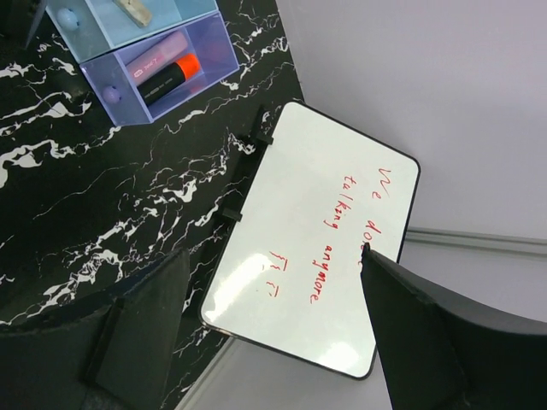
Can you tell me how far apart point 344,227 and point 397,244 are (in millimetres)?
106

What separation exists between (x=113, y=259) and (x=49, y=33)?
25.4 centimetres

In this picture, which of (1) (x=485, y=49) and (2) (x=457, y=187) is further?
(2) (x=457, y=187)

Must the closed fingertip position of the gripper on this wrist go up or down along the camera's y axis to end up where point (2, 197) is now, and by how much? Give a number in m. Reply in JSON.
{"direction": "up", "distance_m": 0.030}

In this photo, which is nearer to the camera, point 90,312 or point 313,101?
point 90,312

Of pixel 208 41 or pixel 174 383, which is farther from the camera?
pixel 174 383

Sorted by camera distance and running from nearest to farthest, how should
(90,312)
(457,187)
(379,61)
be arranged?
(90,312), (379,61), (457,187)

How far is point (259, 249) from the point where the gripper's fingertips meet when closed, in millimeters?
393

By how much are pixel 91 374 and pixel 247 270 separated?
1.513ft

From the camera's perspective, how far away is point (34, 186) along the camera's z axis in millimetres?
340

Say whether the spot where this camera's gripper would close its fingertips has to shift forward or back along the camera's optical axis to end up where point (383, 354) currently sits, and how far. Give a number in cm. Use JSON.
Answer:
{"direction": "back", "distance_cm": 3.5}

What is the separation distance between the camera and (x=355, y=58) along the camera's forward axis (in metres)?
0.599

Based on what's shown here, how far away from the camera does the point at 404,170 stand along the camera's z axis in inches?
25.28

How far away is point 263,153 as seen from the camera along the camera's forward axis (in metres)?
0.575

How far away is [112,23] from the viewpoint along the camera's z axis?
1.262ft

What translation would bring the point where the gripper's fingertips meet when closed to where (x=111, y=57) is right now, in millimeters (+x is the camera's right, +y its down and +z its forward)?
(-160, -167, 175)

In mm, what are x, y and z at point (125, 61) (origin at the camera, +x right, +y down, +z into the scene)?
(-181, -177, 397)

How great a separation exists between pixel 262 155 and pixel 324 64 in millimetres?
230

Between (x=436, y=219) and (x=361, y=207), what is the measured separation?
0.707 ft

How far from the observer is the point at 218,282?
0.512 metres

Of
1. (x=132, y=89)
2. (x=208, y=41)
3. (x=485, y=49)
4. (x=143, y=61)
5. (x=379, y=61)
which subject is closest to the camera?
(x=132, y=89)

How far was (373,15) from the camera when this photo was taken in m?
0.541

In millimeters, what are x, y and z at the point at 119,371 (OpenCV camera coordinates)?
(-39, 40, 82)

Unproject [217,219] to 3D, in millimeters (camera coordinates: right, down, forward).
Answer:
(-95, 18, 539)

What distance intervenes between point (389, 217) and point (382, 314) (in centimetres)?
52.6

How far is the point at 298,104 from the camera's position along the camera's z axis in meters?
0.617

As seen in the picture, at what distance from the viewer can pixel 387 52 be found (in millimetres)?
563
